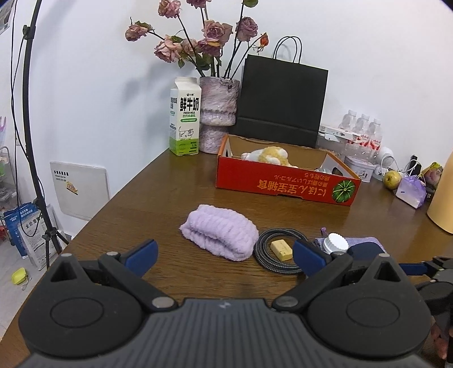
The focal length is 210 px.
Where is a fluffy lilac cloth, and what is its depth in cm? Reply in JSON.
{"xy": [222, 231], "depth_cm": 24.3}
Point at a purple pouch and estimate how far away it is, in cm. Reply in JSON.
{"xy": [406, 192], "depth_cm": 49.2}
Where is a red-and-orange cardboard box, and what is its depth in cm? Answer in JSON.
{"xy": [236, 174], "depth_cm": 42.0}
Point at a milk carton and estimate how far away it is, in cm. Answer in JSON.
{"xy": [186, 92], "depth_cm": 53.2}
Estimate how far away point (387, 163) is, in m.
0.64
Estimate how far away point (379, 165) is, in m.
0.66
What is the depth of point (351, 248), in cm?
25.6
